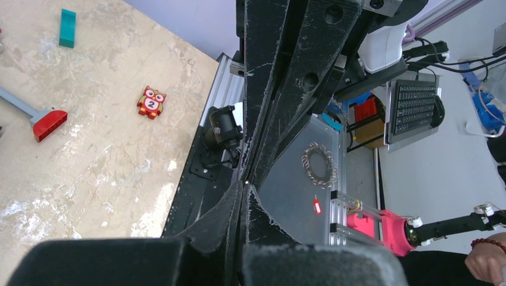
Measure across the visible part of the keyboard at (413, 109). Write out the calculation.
Real size ≈ 12.9 cm
Opposite edges: (412, 130), (415, 80)
Apparent size = sqrt((415 - 412)^2 + (130 - 80)^2) = 50 px
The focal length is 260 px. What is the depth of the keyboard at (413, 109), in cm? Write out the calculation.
Distance = focal length * real size / apparent size = 260 * 12.9 / 50 = 67.1 cm
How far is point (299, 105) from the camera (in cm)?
13.5
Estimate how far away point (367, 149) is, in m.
2.869
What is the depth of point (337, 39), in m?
0.115
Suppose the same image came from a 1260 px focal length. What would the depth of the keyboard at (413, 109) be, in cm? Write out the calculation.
Distance = focal length * real size / apparent size = 1260 * 12.9 / 50 = 325.1 cm
